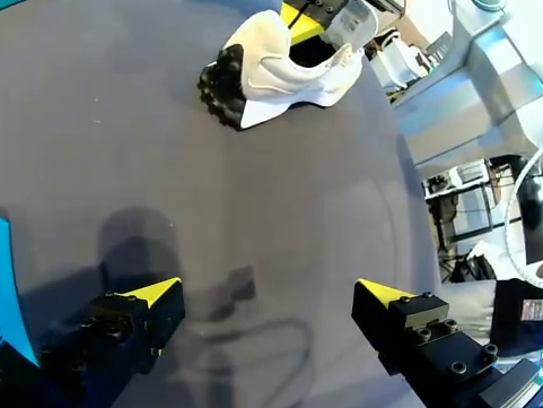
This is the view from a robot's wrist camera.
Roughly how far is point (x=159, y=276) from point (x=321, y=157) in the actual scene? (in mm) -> 236mm
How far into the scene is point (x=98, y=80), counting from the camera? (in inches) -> 7.2in
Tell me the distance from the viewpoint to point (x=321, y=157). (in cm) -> 30.4cm
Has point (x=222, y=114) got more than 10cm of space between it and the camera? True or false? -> true
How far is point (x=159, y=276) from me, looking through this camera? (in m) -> 0.181m
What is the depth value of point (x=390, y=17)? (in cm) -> 205.8cm
